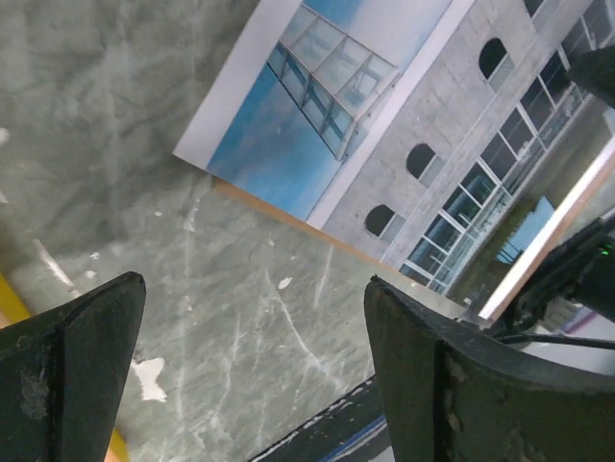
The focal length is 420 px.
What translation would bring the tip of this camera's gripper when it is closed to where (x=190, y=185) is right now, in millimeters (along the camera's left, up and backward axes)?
(27, 37, -16)

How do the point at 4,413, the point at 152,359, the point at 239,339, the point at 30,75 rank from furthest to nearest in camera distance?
the point at 239,339 → the point at 152,359 → the point at 30,75 → the point at 4,413

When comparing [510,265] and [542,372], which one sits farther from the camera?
[510,265]

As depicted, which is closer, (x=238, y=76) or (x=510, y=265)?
(x=238, y=76)

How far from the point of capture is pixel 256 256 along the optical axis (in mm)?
200

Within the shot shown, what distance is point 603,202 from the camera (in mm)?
389

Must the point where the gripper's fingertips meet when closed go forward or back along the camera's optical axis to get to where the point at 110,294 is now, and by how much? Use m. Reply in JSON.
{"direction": "back", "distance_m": 0.033}

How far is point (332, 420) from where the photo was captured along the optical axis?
315 mm

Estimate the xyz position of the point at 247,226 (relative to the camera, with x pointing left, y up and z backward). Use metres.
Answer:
(0.028, 0.002, -0.189)

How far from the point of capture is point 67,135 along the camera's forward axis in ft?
0.43

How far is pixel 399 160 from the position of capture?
214mm

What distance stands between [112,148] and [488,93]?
0.623 feet

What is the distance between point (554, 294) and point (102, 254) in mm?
397

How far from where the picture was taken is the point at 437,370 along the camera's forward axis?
0.09 m

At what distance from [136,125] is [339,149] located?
3.47 inches

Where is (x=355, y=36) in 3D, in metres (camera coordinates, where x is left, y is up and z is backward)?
(-0.019, 0.077, -0.167)

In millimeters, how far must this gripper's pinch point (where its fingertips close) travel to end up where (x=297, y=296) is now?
84

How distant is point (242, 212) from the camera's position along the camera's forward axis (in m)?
0.18

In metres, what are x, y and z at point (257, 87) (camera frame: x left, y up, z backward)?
(0.019, 0.053, -0.153)

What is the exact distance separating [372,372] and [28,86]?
28.0 cm

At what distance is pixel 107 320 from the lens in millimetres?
111

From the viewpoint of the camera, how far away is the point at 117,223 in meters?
0.15

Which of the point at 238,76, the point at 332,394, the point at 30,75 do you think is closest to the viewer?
the point at 30,75

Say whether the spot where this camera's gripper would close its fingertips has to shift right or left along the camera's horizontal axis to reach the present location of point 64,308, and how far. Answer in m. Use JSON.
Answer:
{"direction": "left", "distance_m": 0.043}

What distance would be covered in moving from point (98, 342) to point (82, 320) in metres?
0.01

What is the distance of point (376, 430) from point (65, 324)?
32.3cm
